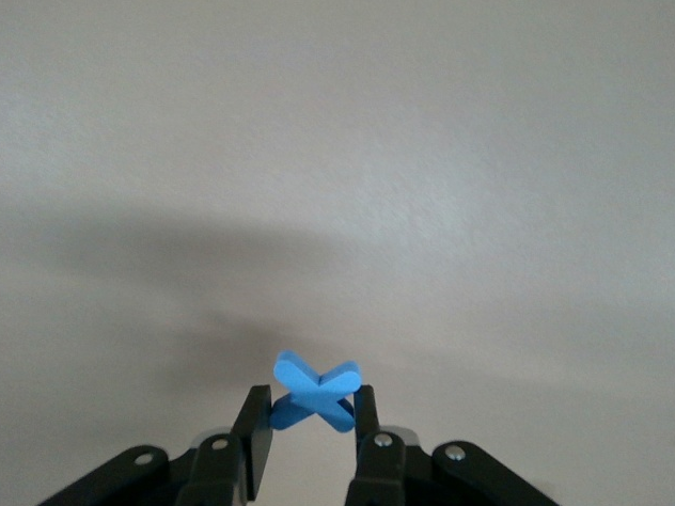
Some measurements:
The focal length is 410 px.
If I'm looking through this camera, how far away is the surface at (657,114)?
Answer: 24.5 centimeters, roughly.
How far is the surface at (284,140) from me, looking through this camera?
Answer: It's roughly 23.0 centimeters from the lens.
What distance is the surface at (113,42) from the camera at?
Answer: 22.0 centimeters from the camera.
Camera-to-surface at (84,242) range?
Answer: Depth: 22.6 centimeters.
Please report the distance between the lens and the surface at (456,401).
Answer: The camera is 24.7 centimeters from the surface at (456,401).
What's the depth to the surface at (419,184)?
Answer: About 23.7 centimeters.
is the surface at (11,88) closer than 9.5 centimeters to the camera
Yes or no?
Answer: No.
